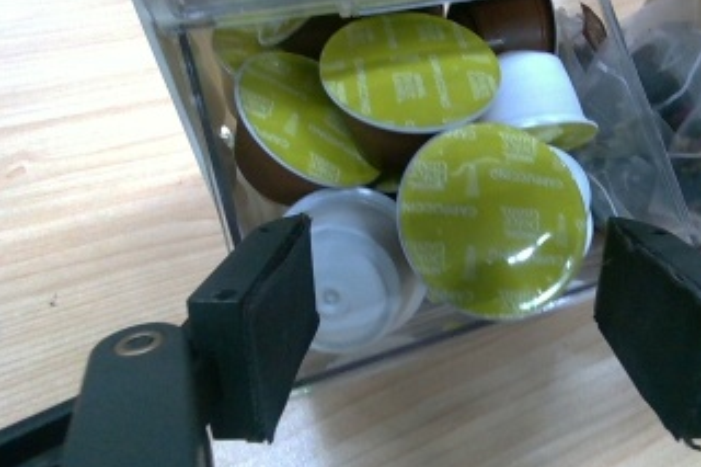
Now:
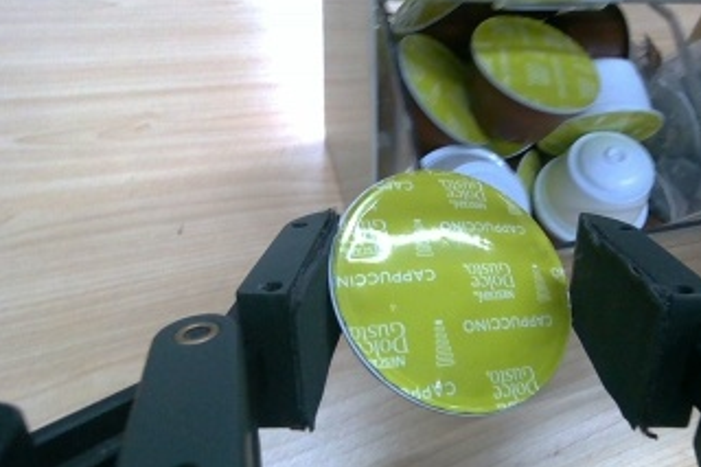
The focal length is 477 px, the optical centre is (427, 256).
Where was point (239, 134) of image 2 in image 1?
[130, 168]
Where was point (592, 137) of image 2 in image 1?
hidden
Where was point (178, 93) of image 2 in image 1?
[60, 123]
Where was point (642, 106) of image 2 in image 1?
[570, 113]
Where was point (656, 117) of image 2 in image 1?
[589, 125]
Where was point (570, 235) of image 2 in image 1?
hidden
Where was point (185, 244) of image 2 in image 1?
[58, 318]
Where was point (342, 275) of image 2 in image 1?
moved
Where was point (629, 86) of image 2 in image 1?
[552, 88]
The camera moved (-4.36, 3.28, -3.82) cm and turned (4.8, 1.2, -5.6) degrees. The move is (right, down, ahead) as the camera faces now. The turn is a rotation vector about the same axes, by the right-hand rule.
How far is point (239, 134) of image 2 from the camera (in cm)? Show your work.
In image 1: (130, 168)
Lens distortion: small
With the camera's turn undone = (130, 168) rotated by (-4.8, -1.2, 5.6) degrees = (128, 179)
Shift in x = 128 − 239 = -111 px
Pixels from centre = 128 − 427 = -299 px
Depth = (focal length × move right − pixels from centre × move ahead) ÷ shift = (477 × (-4.36) − (-299) × (-3.82)) ÷ (-111) = (-2079.72 − 1142.18) ÷ (-111) = -3221.9 ÷ (-111) = 29.0 cm
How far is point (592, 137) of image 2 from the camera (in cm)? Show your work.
In image 1: hidden, so can't triangulate
Depth ≈ 20.0 cm
